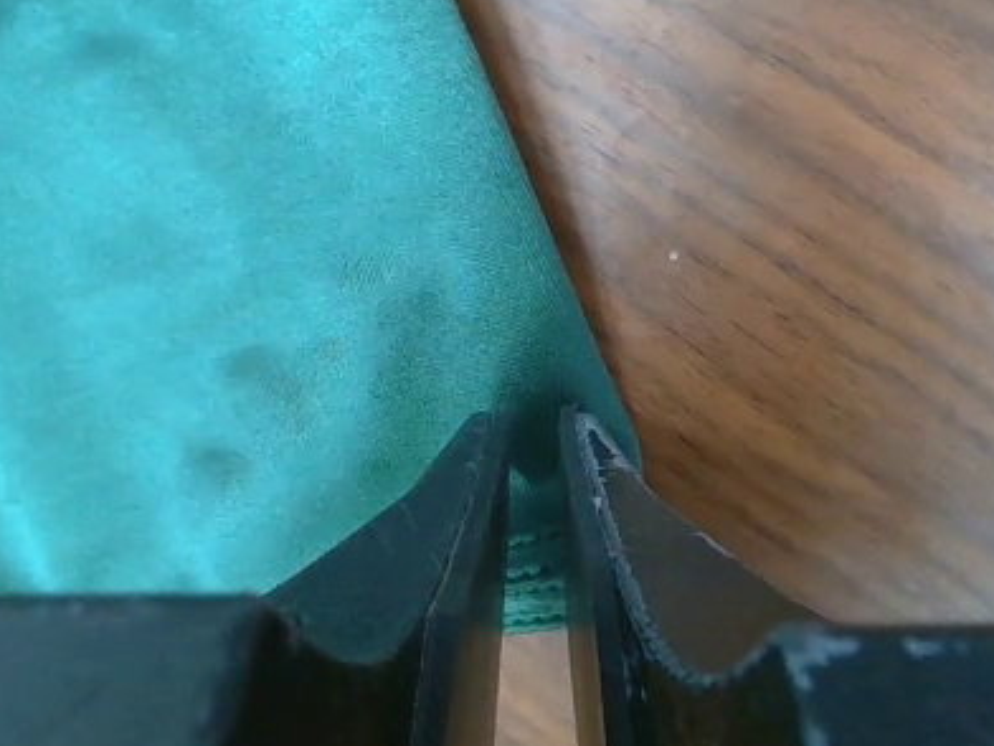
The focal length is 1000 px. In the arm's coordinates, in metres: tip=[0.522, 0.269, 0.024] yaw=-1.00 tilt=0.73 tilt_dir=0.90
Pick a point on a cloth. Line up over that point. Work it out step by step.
Cloth: pixel (128, 234)
Spot straight below the gripper: (532, 431)
Offset right in the image ≈ -0.068 m
Offset up in the image ≈ 0.029 m
Image right, in the arm's axes = (cos(yaw), sin(yaw)) = (cos(-1.00), sin(-1.00)) = (0.540, -0.841)
Image up, in the arm's axes = (-sin(yaw), cos(yaw)) = (0.841, 0.540)
Move = offset right × image right + offset up × image up = -0.068 × (0.540, -0.841) + 0.029 × (0.841, 0.540) = (-0.012, 0.073) m
Goal = tip + move = (0.522, 0.269) + (-0.012, 0.073) = (0.510, 0.342) m
Length of the move = √((-0.012)² + 0.073²) = 0.074 m
Already lined up (within 0.02 m)? 0.074 ≥ 0.02, so no
